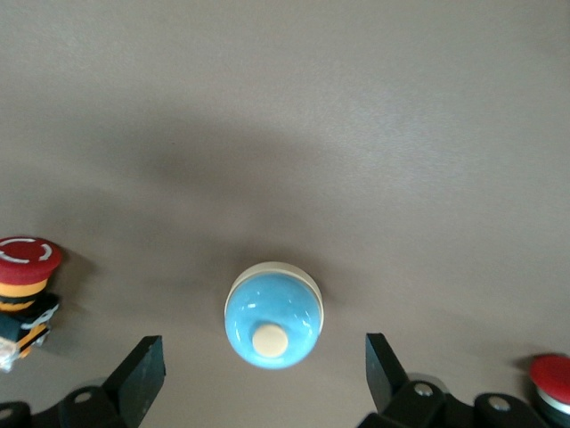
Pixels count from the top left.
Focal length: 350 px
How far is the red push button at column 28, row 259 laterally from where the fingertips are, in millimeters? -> left: 140 mm
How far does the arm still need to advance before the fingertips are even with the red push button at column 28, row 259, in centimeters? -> 4.1 cm
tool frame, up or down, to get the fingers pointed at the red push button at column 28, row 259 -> up
